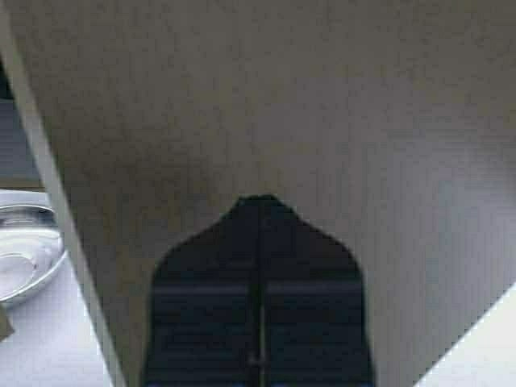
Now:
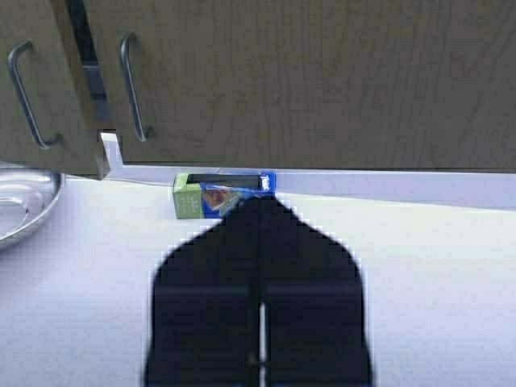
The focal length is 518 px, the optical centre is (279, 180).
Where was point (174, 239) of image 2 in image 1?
hidden
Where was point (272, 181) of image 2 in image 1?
hidden
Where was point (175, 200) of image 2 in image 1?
hidden
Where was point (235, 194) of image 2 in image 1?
hidden
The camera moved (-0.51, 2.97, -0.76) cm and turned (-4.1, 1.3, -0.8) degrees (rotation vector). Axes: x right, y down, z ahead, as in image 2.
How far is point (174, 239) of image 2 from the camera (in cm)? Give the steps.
Match in image 1: hidden, so can't triangulate
Depth ≈ 87.8 cm
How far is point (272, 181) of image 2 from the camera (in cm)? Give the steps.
Match in image 1: hidden, so can't triangulate
Depth ≈ 88.7 cm
